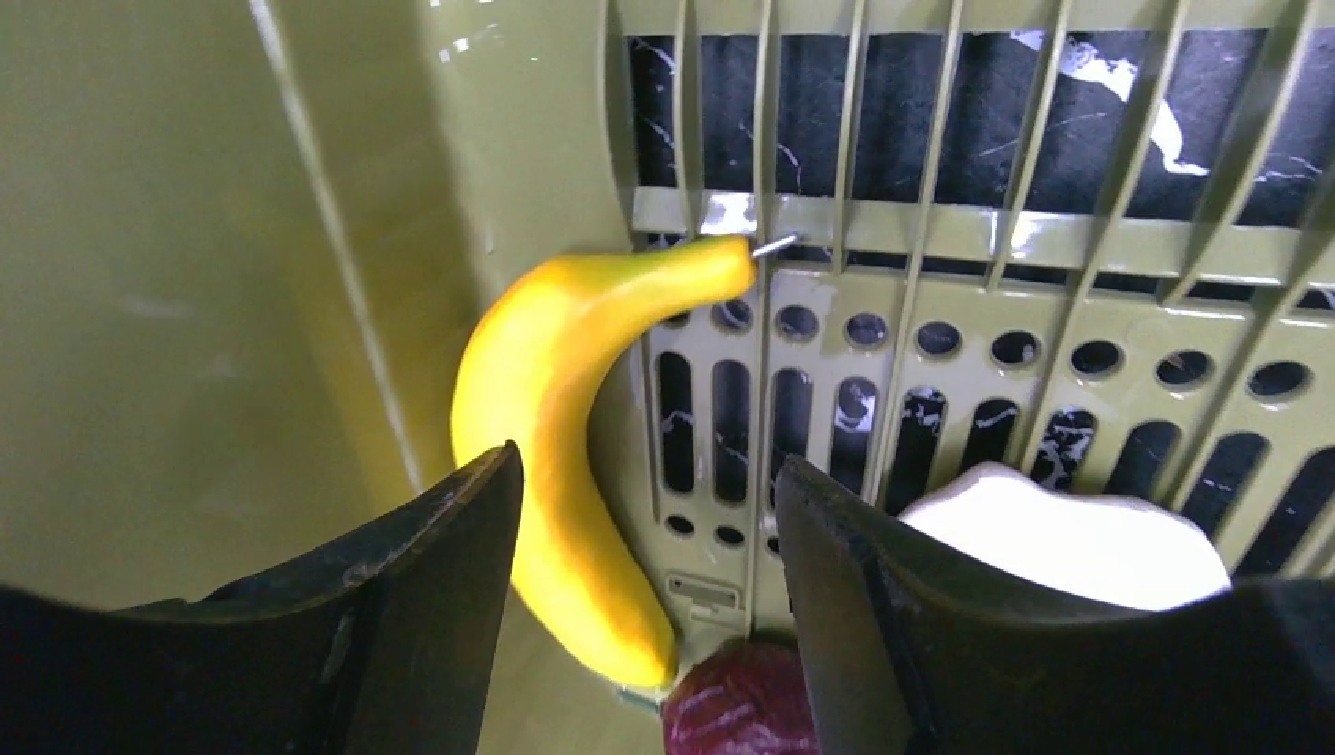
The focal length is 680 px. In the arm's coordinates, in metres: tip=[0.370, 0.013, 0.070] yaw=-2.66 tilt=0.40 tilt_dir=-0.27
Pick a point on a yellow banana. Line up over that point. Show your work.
Yellow banana: pixel (536, 394)
Where the gripper would land: (691, 377)
Offset right in the image ~ -0.029 m
Offset up in the image ~ 0.009 m (measured in the arm's xy plane; from this camera angle, the point appears below the landing spot)
Image right, in the arm's axes = (cos(yaw), sin(yaw)) = (cos(-2.66), sin(-2.66)) = (-0.886, -0.463)
Image up, in the arm's axes = (-sin(yaw), cos(yaw)) = (0.463, -0.886)
Move = offset right * image right + offset up * image up = -0.029 * (-0.886, -0.463) + 0.009 * (0.463, -0.886) = (0.030, 0.005) m
New position = tip + move = (0.370, 0.013) + (0.030, 0.005) = (0.400, 0.018) m
Distance to move = sqrt(0.030**2 + 0.005**2) = 0.030 m
Lined up already (within 0.02 m)? 0.030 >= 0.02, so no
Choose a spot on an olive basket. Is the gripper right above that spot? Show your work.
Olive basket: pixel (189, 315)
Where the gripper would land: (691, 377)
Offset right in the image ~ -0.069 m
Offset up in the image ~ 0.046 m
Image right, in the arm's axes = (cos(yaw), sin(yaw)) = (cos(-2.66), sin(-2.66)) = (-0.886, -0.463)
Image up, in the arm's axes = (-sin(yaw), cos(yaw)) = (0.463, -0.886)
Move = offset right * image right + offset up * image up = -0.069 * (-0.886, -0.463) + 0.046 * (0.463, -0.886) = (0.082, -0.009) m
New position = tip + move = (0.370, 0.013) + (0.082, -0.009) = (0.452, 0.004) m
Distance to move = sqrt(0.082**2 + (-0.009)**2) = 0.082 m
Lined up (within 0.02 m)? 0.082 >= 0.02, so no
